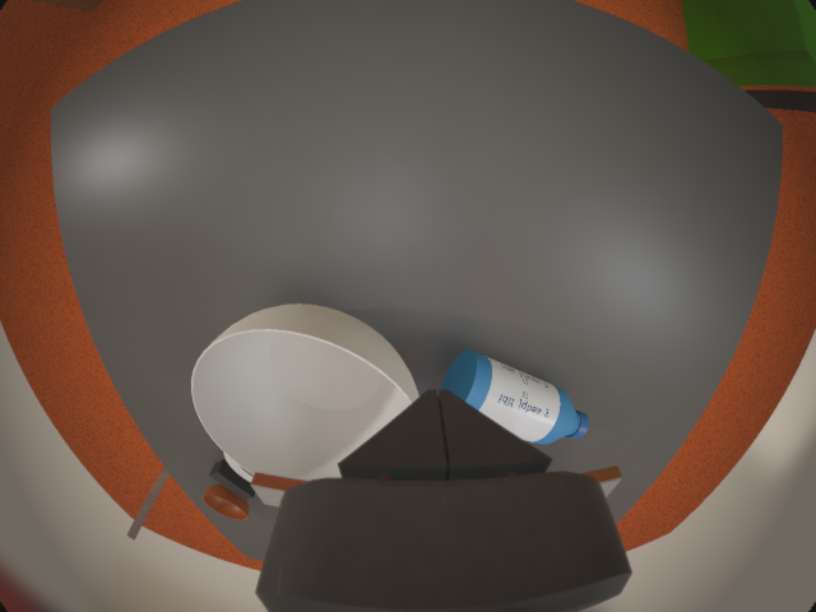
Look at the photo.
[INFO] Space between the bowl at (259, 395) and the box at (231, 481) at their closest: 183 millimetres
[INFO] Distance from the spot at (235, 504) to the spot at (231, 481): 55 millimetres
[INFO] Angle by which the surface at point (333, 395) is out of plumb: 90 degrees
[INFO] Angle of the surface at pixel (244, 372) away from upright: 33 degrees
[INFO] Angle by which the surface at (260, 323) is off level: 89 degrees
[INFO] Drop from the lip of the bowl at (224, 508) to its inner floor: 36 millimetres
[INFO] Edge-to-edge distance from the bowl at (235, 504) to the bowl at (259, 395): 233 millimetres
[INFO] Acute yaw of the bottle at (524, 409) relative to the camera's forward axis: 64 degrees
